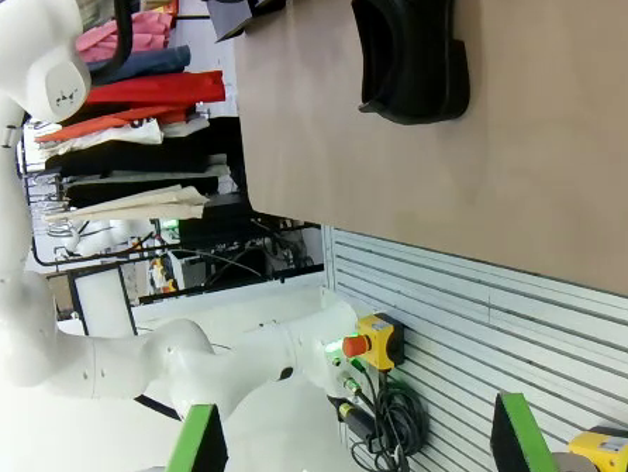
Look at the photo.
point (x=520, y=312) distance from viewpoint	616mm.
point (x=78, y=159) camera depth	1811mm.
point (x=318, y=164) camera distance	779mm.
